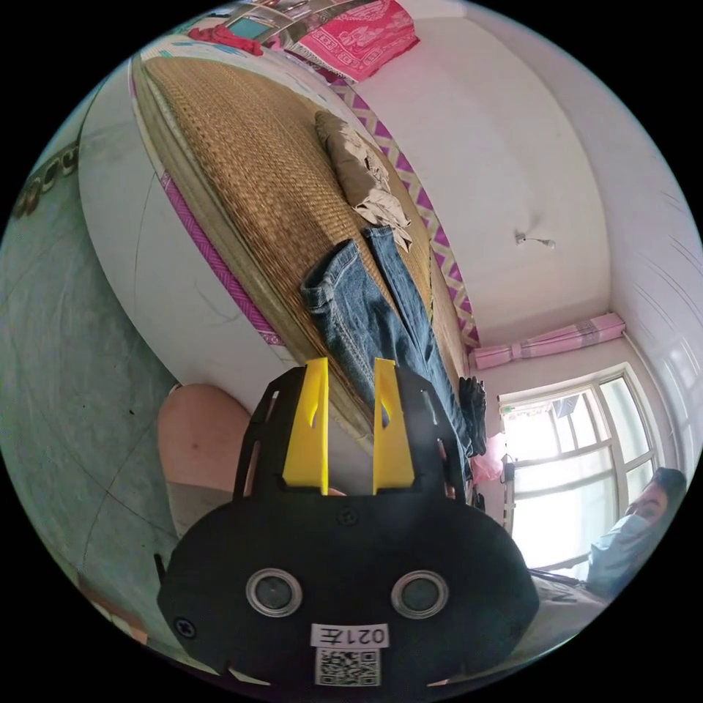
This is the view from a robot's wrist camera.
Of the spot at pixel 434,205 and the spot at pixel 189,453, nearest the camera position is the spot at pixel 189,453.
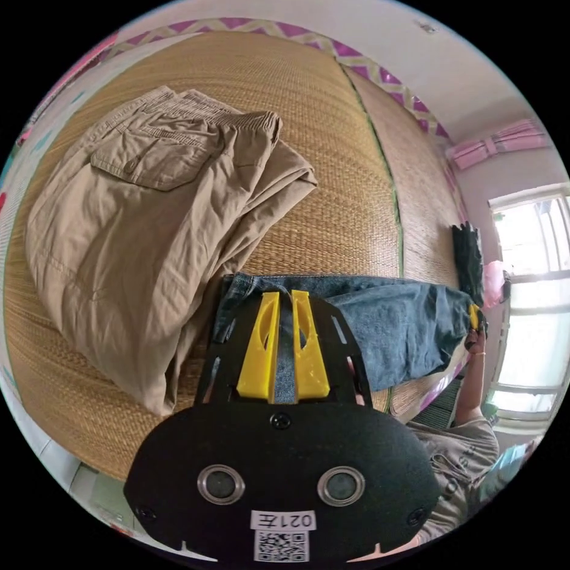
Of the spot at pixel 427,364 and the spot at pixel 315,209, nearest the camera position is the spot at pixel 315,209.
